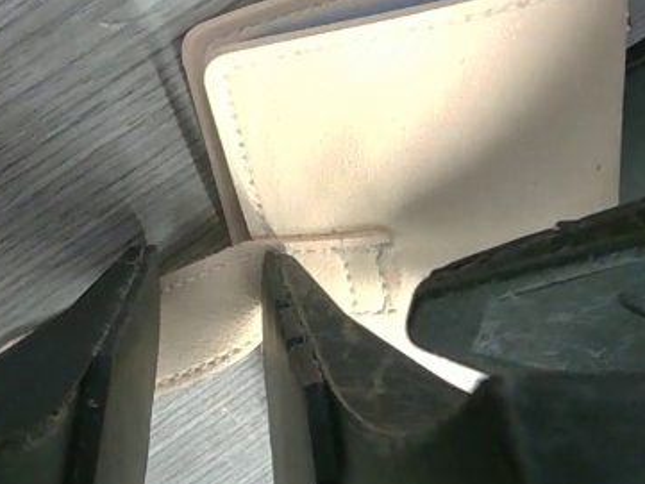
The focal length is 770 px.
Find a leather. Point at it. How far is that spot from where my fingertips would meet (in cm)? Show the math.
Where the fingertips would meet: at (203, 265), depth ≈ 14.9 cm
Leather: at (411, 88), depth ≈ 13.3 cm
Forward = object depth - fingertip depth = 13.3 - 14.9 = -1.6 cm
Right of the fingertips ≈ 3.6 cm
Down from the fingertips ≈ -3.2 cm
Distance = √(forward² + right² + down²) = √((-1.6)² + 3.6² + (-3.2)²) = 5.1 cm
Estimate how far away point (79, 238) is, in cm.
14.3
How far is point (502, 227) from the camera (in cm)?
14.7
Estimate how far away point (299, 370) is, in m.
0.087
